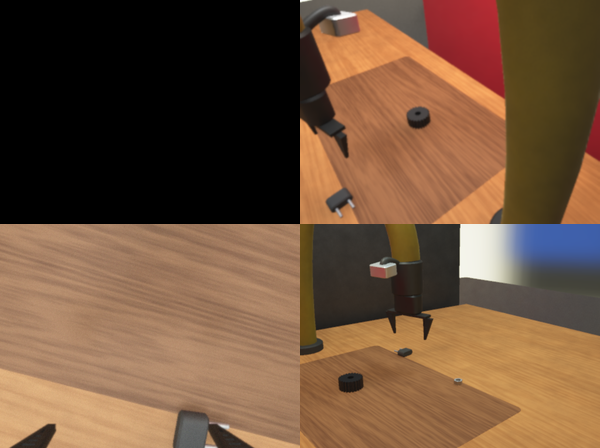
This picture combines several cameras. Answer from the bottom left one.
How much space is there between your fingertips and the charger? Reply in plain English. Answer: roughly 7.8 cm
